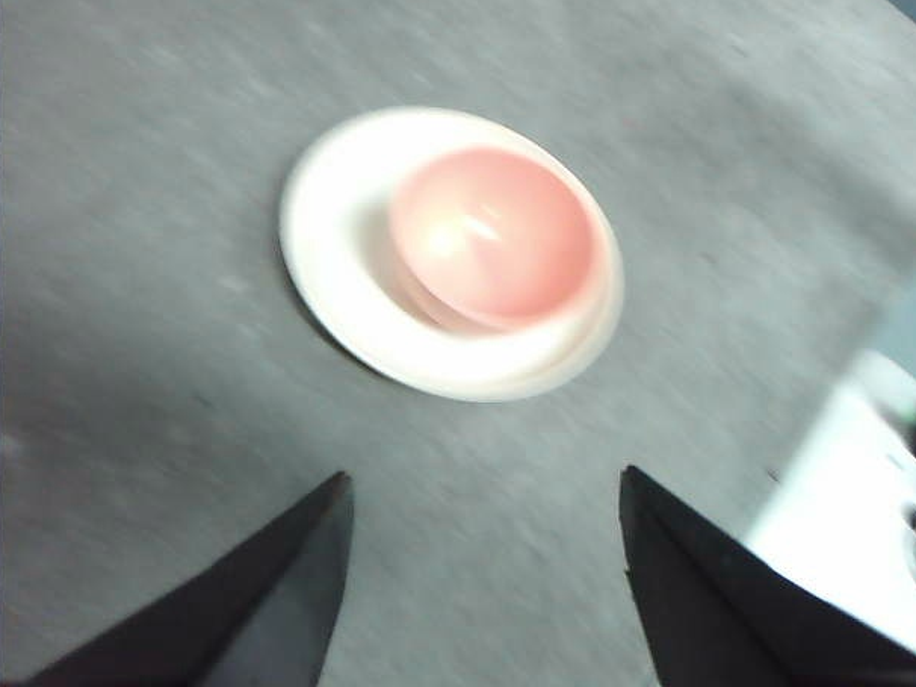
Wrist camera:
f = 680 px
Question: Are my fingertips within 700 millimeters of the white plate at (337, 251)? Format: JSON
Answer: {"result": true}

